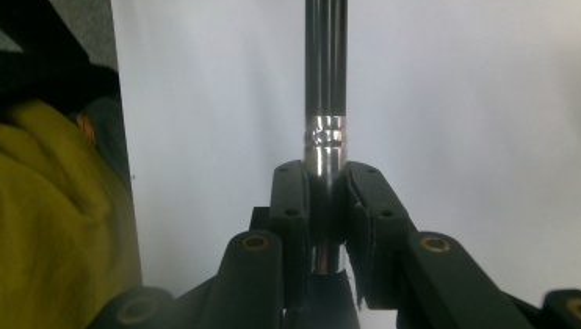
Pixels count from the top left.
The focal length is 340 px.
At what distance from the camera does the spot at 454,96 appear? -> about 211 millimetres
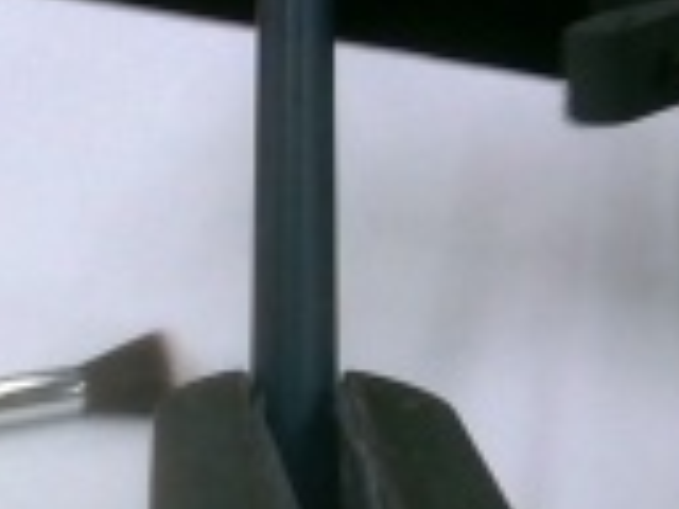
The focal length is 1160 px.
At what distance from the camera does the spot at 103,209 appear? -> about 415 millimetres
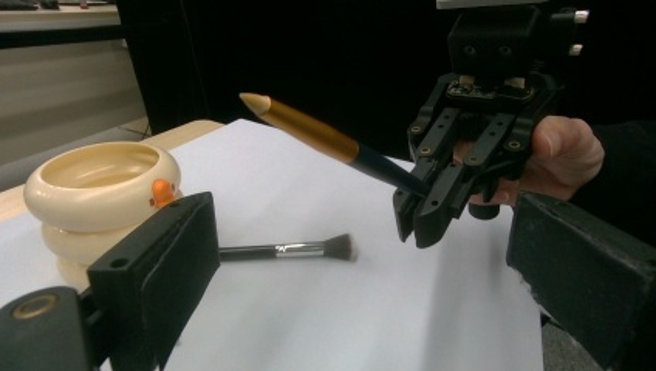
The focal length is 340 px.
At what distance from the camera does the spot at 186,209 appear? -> about 82 millimetres
